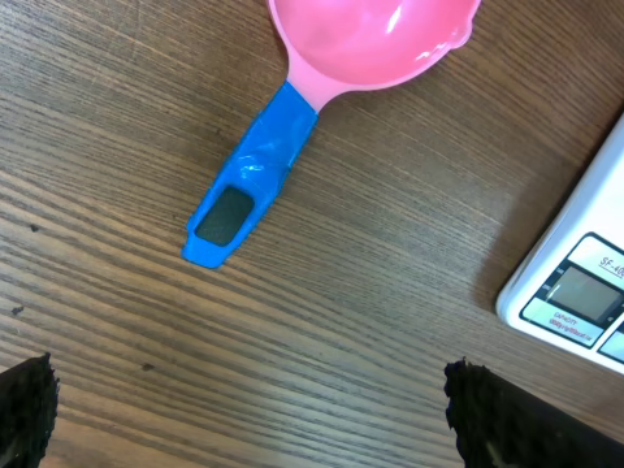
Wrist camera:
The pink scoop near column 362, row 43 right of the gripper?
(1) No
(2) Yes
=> 2
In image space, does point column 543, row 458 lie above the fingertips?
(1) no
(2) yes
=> 1
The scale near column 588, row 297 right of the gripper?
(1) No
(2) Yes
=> 2
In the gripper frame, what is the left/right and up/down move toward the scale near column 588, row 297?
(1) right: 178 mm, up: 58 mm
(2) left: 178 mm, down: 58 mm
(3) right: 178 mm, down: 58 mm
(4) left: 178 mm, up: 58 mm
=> 3
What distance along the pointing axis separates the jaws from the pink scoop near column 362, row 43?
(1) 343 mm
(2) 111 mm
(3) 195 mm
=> 2
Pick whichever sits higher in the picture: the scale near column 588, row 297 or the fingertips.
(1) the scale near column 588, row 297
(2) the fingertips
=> 1
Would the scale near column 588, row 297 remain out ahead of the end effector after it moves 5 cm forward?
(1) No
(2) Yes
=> 2
